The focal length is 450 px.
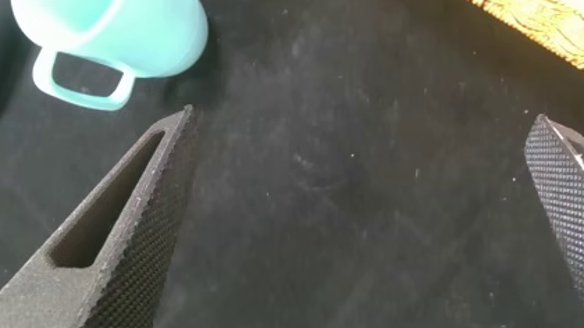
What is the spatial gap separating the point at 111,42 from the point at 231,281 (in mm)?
165

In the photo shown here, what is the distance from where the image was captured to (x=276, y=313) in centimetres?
29.5

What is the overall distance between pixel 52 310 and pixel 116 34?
20.7 centimetres

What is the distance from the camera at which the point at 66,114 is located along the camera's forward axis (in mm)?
363

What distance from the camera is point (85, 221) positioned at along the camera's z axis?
9.1 centimetres

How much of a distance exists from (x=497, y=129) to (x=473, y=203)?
4.6 cm

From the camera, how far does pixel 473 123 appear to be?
26.2cm

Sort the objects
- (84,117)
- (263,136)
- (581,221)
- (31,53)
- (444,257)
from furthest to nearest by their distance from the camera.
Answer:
1. (31,53)
2. (84,117)
3. (263,136)
4. (444,257)
5. (581,221)

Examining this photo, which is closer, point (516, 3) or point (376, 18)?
point (516, 3)

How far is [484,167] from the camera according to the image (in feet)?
0.846

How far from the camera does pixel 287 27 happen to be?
0.306m

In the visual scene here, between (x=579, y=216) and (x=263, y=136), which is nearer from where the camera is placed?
(x=579, y=216)

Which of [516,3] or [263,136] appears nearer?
[516,3]

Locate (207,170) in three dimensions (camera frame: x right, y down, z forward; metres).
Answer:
(-0.057, 0.004, 0.319)

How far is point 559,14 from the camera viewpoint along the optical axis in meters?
0.207

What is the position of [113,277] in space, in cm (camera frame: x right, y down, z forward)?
(-3.0, 1.9, 8.0)

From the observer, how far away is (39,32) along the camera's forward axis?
0.832 ft

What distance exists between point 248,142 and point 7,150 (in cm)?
21.0

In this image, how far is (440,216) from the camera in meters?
0.265

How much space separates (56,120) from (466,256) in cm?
31.7

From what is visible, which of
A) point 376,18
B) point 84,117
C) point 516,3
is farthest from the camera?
point 84,117

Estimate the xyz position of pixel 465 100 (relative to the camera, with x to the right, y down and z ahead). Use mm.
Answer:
(105, -38, 264)
